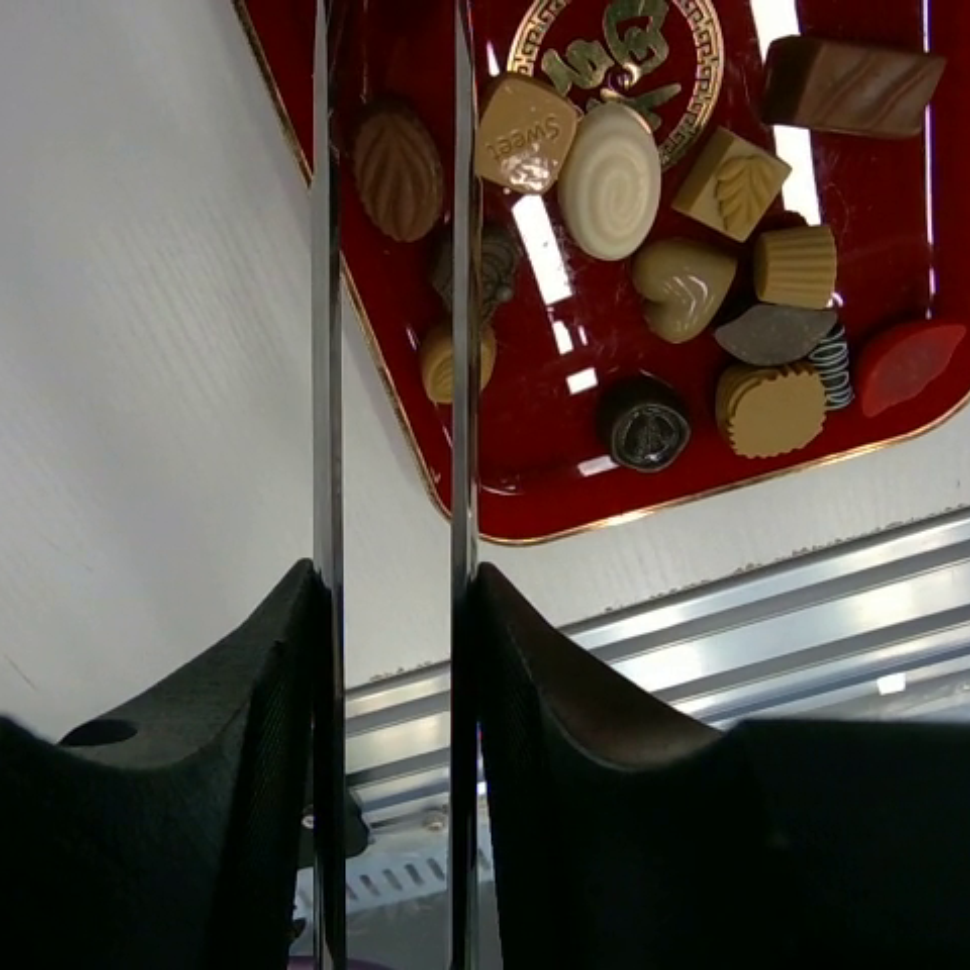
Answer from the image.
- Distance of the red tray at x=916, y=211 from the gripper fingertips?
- Around 7.2 inches to the red tray at x=916, y=211.
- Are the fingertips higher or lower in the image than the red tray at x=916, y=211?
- The fingertips are lower in the image.
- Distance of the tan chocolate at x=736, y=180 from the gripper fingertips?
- Around 5.5 inches to the tan chocolate at x=736, y=180.
